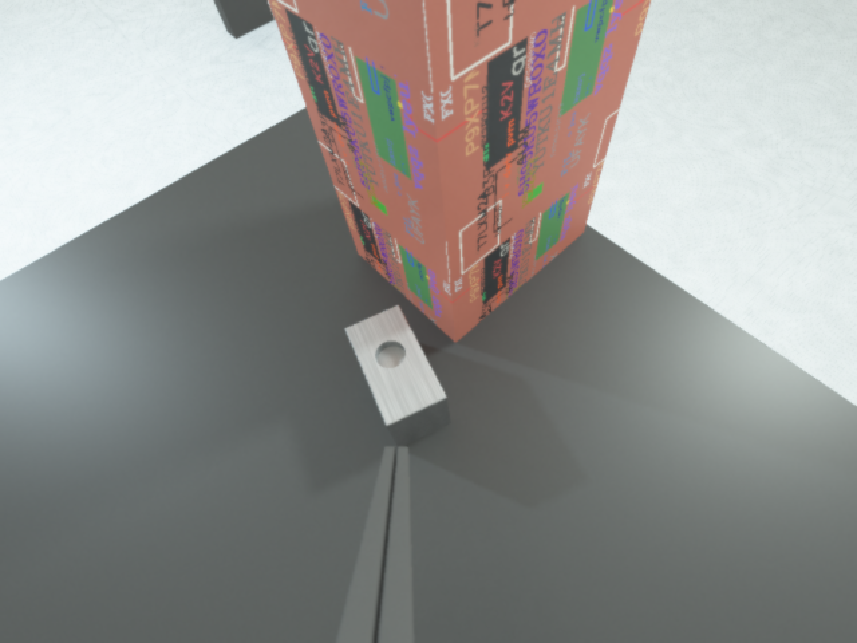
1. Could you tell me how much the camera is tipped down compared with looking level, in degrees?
59
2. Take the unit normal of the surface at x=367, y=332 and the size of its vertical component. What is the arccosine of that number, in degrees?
0
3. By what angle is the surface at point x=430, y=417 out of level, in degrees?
90
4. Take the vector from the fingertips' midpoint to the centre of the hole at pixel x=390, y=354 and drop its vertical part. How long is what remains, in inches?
3
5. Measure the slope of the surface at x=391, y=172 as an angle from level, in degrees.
90
